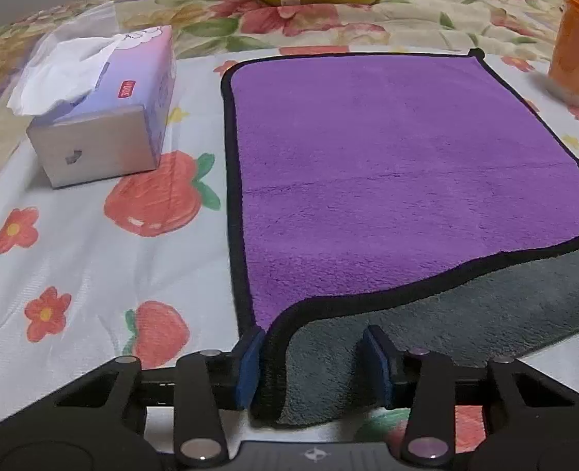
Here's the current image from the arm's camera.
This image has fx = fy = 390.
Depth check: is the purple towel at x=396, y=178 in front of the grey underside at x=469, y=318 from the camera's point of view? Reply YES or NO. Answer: NO
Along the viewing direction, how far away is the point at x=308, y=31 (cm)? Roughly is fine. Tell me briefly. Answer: The point at x=308, y=31 appears at a camera distance of 47 cm.
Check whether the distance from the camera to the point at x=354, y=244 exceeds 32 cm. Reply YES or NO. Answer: NO
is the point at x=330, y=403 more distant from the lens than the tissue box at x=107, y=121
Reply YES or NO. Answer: NO
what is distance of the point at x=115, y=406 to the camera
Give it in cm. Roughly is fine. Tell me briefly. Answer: The point at x=115, y=406 has a depth from the camera of 7 cm.
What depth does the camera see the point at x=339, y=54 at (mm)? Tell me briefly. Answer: The point at x=339, y=54 lies at roughly 363 mm from the camera.
